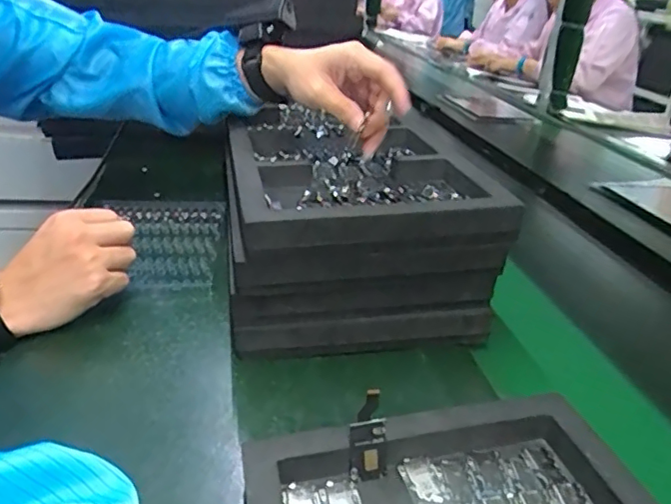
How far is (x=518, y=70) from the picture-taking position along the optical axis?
2.006 metres

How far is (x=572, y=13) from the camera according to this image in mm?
1448

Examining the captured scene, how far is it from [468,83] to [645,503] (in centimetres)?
173.1

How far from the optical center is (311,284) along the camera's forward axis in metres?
0.442

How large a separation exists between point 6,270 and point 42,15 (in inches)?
12.46

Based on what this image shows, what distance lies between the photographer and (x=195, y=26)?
869 mm

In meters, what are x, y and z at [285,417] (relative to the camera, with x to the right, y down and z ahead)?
(-0.037, 0.120, 0.404)

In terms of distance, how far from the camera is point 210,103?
60.4 cm

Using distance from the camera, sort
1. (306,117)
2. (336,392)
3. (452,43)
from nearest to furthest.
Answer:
(336,392)
(306,117)
(452,43)

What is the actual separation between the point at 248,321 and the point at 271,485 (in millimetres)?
156

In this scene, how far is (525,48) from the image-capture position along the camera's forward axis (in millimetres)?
2211

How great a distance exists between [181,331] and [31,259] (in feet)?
0.440

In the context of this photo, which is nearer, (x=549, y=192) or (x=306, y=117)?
(x=306, y=117)

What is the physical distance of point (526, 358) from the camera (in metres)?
0.500

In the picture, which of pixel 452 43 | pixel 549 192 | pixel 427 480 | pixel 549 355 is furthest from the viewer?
pixel 452 43

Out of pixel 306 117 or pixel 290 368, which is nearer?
pixel 290 368

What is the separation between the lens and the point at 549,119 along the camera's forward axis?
1.455 m

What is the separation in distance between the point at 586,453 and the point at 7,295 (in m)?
0.446

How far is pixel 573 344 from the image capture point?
50.4 centimetres

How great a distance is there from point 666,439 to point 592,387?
0.212 feet

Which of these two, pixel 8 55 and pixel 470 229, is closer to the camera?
pixel 470 229

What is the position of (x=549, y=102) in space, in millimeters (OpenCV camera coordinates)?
(571, -398, 1479)

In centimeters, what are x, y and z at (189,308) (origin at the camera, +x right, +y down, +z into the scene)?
(-13.7, 5.3, 51.9)
